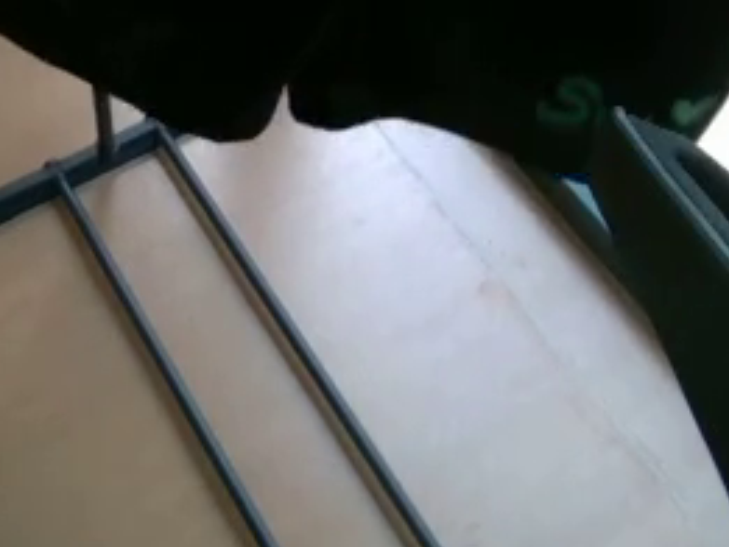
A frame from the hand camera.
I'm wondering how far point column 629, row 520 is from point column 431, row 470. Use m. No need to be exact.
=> 0.23 m
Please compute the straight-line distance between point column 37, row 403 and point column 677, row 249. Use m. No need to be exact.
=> 1.06 m
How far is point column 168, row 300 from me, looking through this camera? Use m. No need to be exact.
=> 1.16 m
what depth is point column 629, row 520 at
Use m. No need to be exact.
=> 1.15 m
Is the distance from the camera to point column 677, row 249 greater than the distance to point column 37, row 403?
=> No
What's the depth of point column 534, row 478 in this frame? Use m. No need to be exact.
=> 1.16 m
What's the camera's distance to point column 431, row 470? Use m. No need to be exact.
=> 1.14 m
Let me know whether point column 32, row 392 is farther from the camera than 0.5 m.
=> Yes
